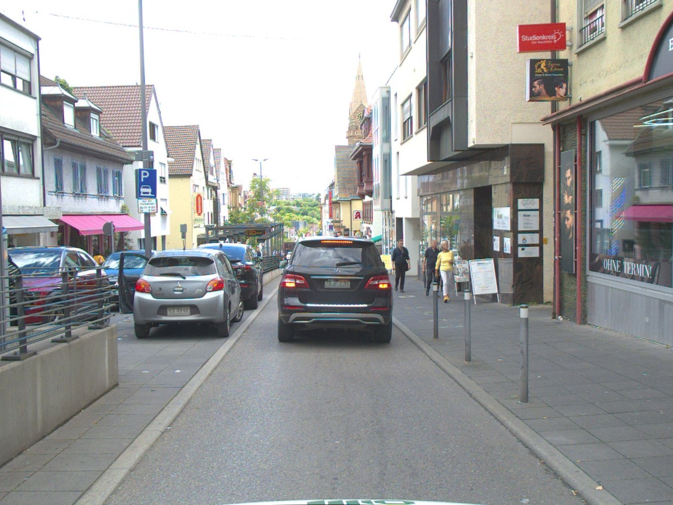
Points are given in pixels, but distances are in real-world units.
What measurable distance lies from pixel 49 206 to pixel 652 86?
93.2 feet

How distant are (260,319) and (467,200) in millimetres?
8541

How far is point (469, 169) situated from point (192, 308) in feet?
37.4

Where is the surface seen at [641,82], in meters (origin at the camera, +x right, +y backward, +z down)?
(4.05, -9.08, -2.16)

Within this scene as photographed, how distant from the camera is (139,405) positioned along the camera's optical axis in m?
6.58

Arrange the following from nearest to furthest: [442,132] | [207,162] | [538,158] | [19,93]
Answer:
1. [538,158]
2. [442,132]
3. [19,93]
4. [207,162]

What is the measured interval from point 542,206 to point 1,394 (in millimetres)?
13820

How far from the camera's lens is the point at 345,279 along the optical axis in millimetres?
10638

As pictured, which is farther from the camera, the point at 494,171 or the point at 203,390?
the point at 494,171

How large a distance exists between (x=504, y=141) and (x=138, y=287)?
8.94m

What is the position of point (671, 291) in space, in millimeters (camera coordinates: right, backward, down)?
(4543, -9303, 506)

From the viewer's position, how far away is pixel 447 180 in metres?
23.4

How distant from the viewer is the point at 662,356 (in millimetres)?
8551

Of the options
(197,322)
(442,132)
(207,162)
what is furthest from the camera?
(207,162)

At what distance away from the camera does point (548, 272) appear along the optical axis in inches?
643

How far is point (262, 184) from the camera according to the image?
5163 centimetres

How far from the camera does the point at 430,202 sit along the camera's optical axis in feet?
91.7

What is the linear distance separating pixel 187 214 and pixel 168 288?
5664 centimetres

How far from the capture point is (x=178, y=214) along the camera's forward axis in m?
66.7

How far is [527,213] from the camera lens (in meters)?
16.3

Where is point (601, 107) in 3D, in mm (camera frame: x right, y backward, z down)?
(4258, -10972, -2226)

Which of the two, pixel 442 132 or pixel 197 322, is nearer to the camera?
pixel 197 322

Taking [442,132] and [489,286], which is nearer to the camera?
[489,286]
